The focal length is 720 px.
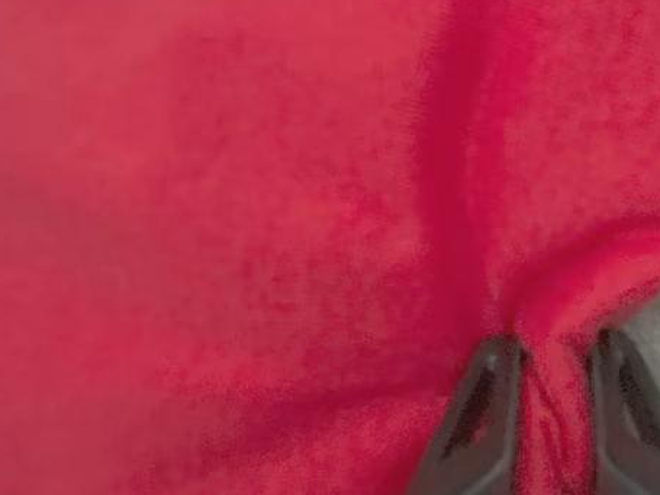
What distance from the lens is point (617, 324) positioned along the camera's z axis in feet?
0.295

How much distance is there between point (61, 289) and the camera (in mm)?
117

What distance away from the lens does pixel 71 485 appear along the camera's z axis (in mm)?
112

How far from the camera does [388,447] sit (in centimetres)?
9.9

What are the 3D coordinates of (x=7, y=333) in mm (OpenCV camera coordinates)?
(-46, 13, 120)

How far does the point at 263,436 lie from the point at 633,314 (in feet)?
0.179

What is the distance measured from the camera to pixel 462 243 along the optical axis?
0.097m

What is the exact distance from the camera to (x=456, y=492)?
0.234 ft

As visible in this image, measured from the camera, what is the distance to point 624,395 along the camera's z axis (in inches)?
3.12

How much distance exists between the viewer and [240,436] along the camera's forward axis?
0.348ft

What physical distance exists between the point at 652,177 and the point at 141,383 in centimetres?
7.7

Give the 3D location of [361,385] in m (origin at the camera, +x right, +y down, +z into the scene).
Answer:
(0.004, 0.019, 0.101)
